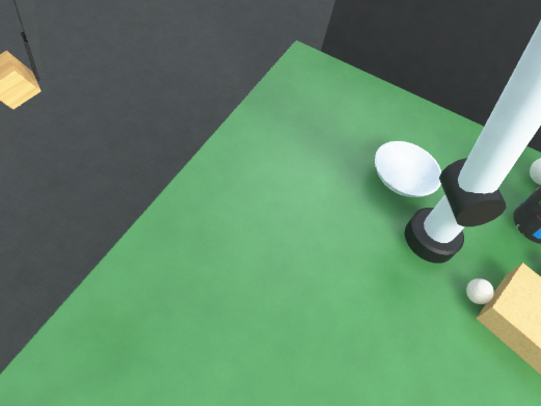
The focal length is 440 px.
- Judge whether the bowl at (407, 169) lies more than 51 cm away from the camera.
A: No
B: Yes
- B
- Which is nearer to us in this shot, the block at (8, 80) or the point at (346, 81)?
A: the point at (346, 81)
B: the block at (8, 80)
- B
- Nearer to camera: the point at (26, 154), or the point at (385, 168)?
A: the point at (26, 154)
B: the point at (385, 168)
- B
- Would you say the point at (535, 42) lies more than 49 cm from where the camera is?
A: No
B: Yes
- A
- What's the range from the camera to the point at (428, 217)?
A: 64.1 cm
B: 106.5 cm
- A
